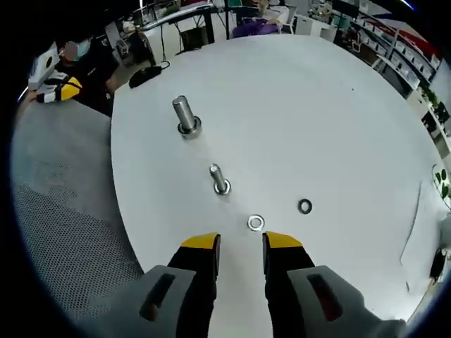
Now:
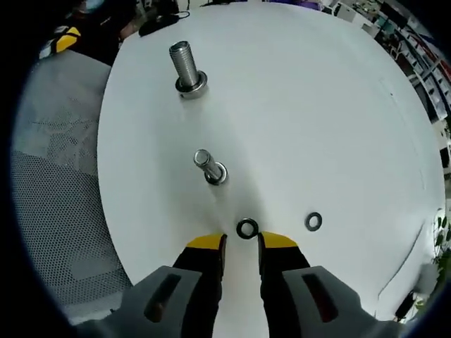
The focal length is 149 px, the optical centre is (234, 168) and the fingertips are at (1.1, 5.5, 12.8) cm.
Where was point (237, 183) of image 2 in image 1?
[239, 192]
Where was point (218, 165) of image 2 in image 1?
[222, 181]
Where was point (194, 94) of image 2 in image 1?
[194, 135]
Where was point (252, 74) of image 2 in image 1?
[234, 108]
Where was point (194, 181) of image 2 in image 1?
[205, 195]
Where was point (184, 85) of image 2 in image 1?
[185, 128]
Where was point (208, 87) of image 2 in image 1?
[201, 127]
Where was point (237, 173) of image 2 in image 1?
[238, 185]
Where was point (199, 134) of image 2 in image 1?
[201, 162]
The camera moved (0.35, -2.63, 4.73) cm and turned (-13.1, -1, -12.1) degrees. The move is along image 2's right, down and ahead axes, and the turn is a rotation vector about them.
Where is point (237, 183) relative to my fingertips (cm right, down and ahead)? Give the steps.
Match in image 1: (239, 192)
Lens distortion: small
With the camera's turn undone = (239, 192) rotated by (13.1, 1, 12.1) degrees = (240, 159)
Shift in y = 159 - 183 = -24 px
Pixels from centre = 159 - 168 = -9 px
Depth = (focal length × move down - pixels from centre × move ahead) / shift = (149 × (-2.63) - (-9) × 4.73) / (-24) = (-391.87 - (-42.57)) / (-24) = -349.3 / (-24) = 14.6 cm
Right of the camera = (x - centre x) × depth / focal length = (237 - 234) × 14.6 / 149 = 0.3 cm
Down from the camera = (y - centre y) × depth / focal length = (183 - 168) × 14.6 / 149 = 1.5 cm
From the fingertips = (right, down, depth) - fingertips = (0.3, 1.5, 14.6) - (1.1, 5.5, 12.8) = (-0.8, -4.0, 1.8) cm
Between the fingers? no
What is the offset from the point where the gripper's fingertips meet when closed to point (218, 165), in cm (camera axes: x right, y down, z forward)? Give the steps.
Match in image 1: (222, 181)
Lens distortion: small
With the camera's turn undone = (222, 181) rotated by (13.1, 1, 12.1) degrees = (226, 144)
Shift in y = 144 - 165 = -21 px
Pixels from centre = 144 - 168 = -24 px
Depth = (focal length × move down - pixels from centre × move ahead) / shift = (149 × (-2.63) - (-24) × 4.73) / (-21) = (-391.87 - (-113.52)) / (-21) = -278.35 / (-21) = 13.3 cm
Right of the camera = (x - centre x) × depth / focal length = (218 - 234) × 13.3 / 149 = -1.4 cm
Down from the camera = (y - centre y) × depth / focal length = (165 - 168) × 13.3 / 149 = -0.3 cm
From the fingertips = (right, down, depth) - fingertips = (-1.4, -0.3, 13.3) - (1.1, 5.5, 12.8) = (-2.5, -5.8, 0.5) cm
Between the fingers? no
